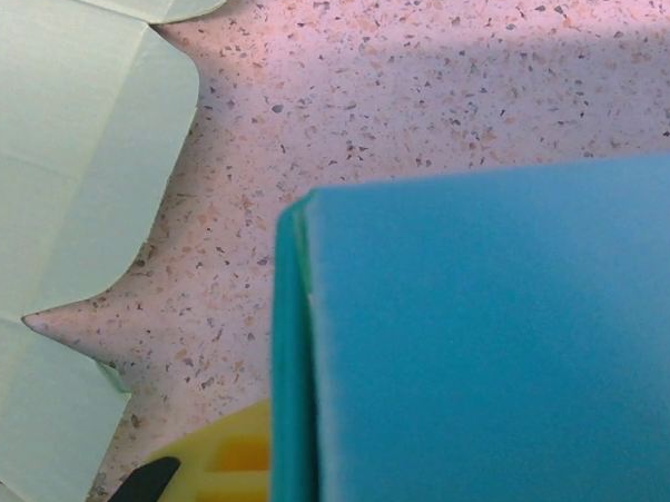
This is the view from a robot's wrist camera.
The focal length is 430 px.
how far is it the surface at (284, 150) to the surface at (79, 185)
65 mm
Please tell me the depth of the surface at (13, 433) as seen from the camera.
117 mm
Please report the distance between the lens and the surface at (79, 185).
134 mm
